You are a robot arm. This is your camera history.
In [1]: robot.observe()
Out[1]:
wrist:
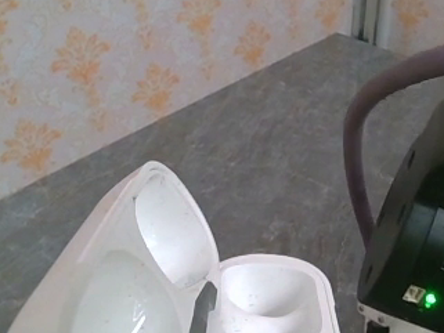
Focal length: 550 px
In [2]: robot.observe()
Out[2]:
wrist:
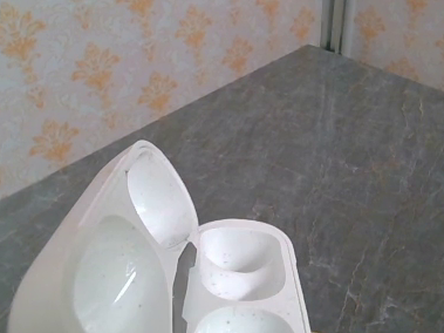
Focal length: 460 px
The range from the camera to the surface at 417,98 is 61.3 cm.
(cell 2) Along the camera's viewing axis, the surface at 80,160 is 55.0 cm out.
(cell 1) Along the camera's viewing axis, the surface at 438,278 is 13.8 cm out.
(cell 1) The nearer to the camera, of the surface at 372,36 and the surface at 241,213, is the surface at 241,213.
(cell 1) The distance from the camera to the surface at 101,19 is 51.9 cm.
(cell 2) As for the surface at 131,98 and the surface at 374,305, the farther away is the surface at 131,98.
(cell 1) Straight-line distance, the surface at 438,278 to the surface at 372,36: 68.4 cm.
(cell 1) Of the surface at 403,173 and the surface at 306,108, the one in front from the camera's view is the surface at 403,173.
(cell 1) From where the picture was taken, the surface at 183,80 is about 61.4 cm away.
